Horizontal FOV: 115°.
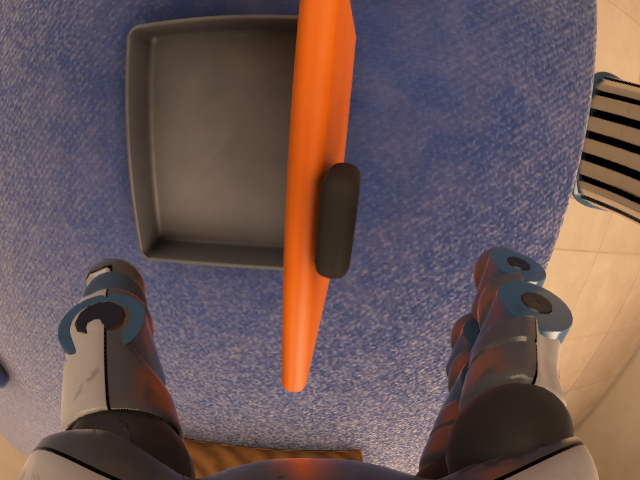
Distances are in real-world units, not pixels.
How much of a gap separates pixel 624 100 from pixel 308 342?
2.374ft

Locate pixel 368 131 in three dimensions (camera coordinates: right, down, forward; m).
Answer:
(0.041, -0.092, 0.258)

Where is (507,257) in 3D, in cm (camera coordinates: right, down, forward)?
(6.3, 0.6, 9.4)

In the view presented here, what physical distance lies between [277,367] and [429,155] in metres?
0.297

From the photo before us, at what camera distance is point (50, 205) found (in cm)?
27.0

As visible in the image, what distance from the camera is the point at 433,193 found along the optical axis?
0.283m

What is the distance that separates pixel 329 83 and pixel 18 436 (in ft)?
4.325

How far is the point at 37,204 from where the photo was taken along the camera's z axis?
268 mm

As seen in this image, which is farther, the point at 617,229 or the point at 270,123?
the point at 617,229

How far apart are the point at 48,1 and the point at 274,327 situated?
1.450ft

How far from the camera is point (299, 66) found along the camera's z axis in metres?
0.084

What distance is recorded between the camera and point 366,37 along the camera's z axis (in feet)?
0.731

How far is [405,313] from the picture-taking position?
343mm

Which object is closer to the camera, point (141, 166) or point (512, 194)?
point (141, 166)

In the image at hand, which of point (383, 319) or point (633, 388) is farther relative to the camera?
point (633, 388)

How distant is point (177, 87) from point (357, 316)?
0.288m

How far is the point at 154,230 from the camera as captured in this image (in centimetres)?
27.7

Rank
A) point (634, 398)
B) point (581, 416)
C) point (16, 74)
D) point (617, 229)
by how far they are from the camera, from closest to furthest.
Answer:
point (16, 74) < point (617, 229) < point (634, 398) < point (581, 416)

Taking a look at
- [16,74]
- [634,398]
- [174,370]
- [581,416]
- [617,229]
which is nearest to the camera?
[16,74]

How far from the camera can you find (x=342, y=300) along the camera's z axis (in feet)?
1.086

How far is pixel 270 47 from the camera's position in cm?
22.1

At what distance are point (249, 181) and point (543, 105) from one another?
29.6 cm

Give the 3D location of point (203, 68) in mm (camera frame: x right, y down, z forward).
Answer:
(-96, -141, 225)
